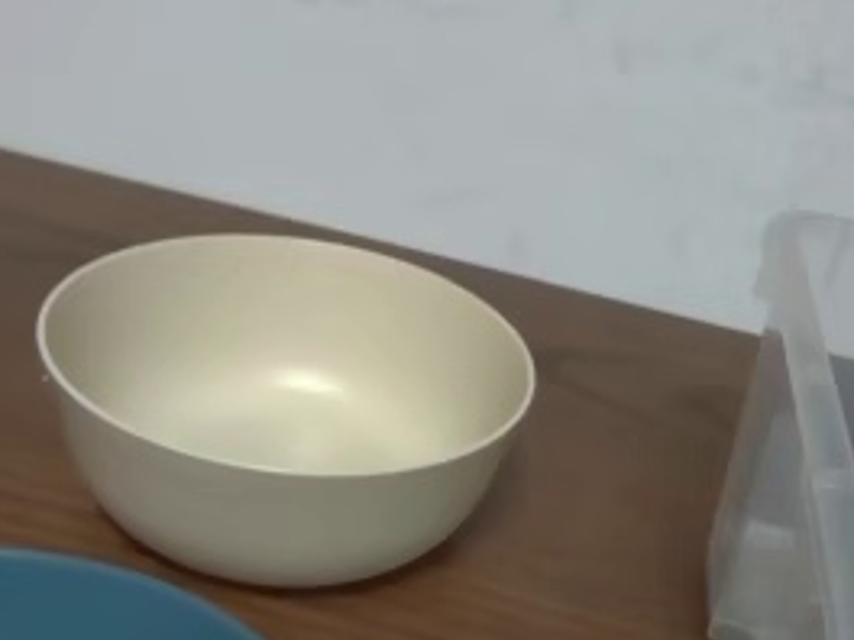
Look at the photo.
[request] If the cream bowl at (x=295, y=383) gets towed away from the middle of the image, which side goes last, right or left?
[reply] Right
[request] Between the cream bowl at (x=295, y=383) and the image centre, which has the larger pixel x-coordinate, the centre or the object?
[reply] The centre
